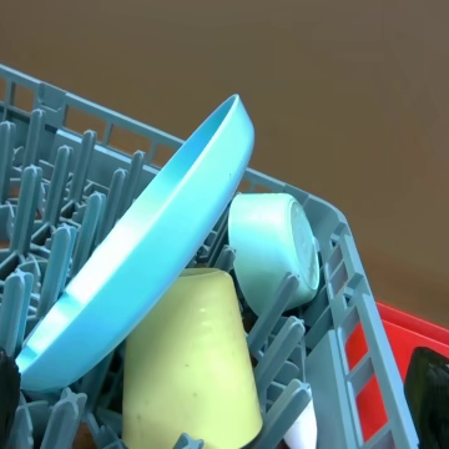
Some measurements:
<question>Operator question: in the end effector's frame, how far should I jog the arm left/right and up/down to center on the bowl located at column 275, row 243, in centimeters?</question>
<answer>The gripper should go 5.0 centimeters to the right and 8.2 centimeters down.</answer>
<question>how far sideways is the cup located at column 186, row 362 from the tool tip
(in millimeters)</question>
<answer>Close to 12 millimeters to the left.</answer>
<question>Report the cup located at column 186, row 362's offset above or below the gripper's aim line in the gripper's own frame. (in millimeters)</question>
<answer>The gripper's vertical error to the cup located at column 186, row 362, expressed in its own frame, is 77 millimeters down.</answer>
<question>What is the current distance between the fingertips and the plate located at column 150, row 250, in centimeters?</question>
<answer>Around 7.9 centimeters, I'd say.</answer>
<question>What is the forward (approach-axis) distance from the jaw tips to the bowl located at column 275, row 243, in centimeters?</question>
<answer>Roughly 21.3 centimeters.</answer>
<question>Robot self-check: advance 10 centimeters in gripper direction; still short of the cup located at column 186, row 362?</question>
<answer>No</answer>
